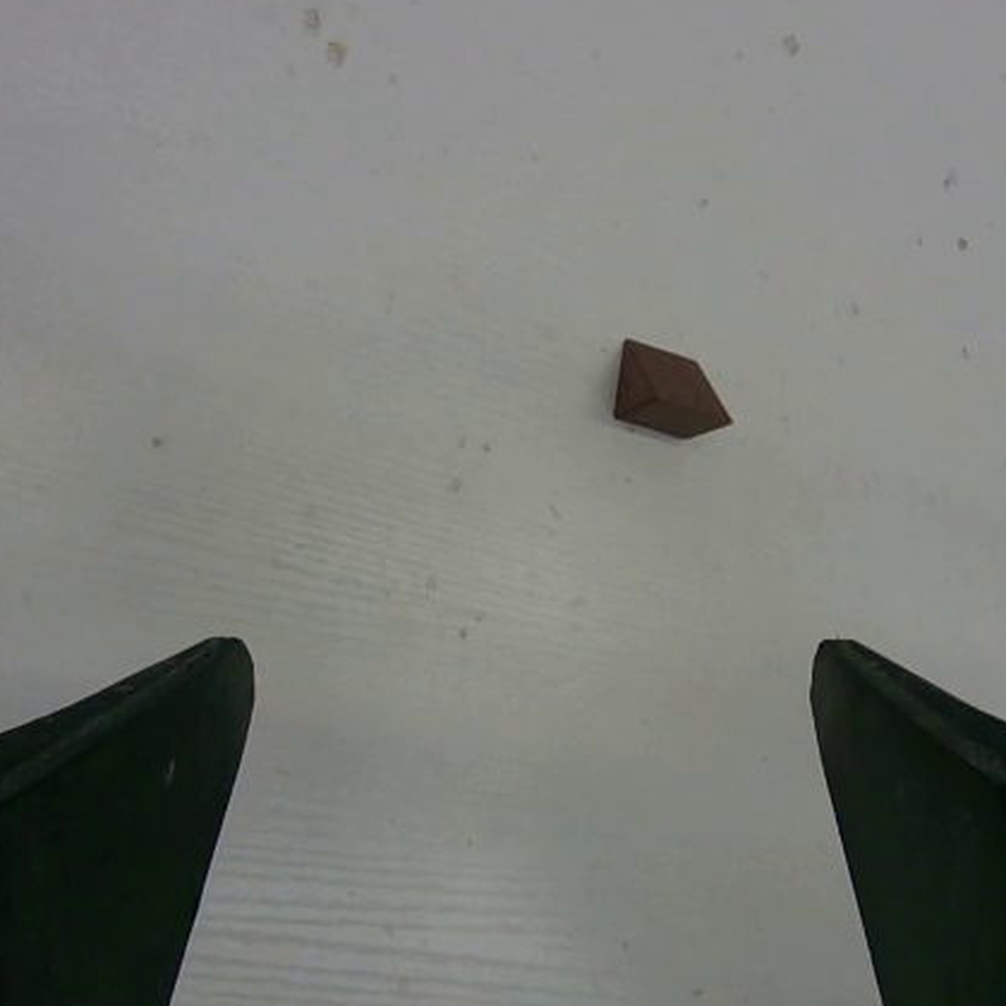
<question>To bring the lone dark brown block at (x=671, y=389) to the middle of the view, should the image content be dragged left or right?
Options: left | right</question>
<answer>left</answer>
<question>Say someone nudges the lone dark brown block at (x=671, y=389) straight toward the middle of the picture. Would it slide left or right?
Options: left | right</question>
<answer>left</answer>
